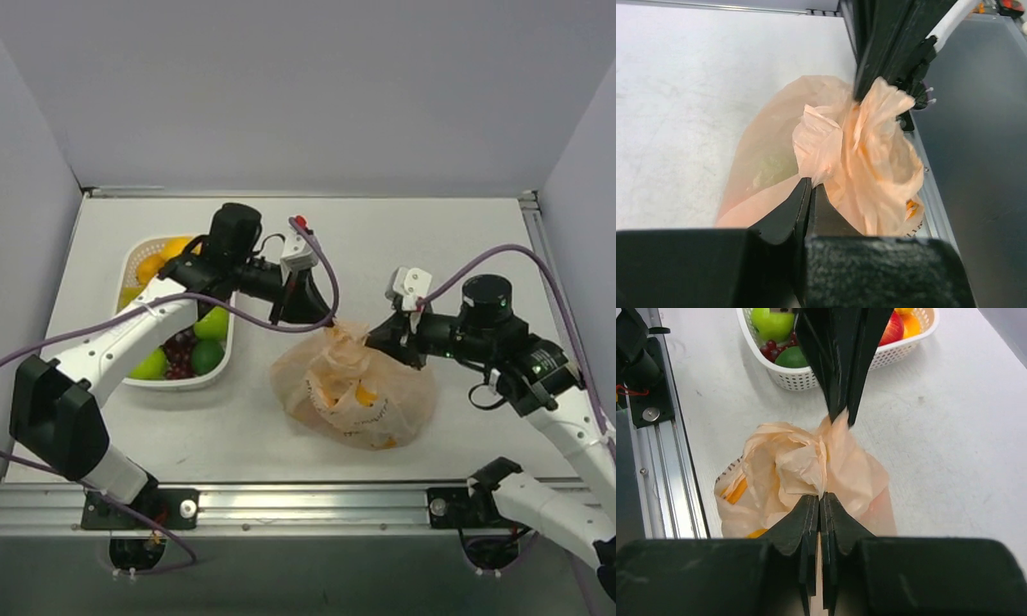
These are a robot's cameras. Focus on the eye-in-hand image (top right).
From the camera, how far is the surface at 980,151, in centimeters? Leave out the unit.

51.7

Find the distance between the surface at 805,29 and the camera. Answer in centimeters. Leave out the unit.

57.6

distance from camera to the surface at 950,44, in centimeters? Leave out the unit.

65.4

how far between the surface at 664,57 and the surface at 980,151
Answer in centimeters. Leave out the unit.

65.2

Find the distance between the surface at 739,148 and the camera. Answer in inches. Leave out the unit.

16.6

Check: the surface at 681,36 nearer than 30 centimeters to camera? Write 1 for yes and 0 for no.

0

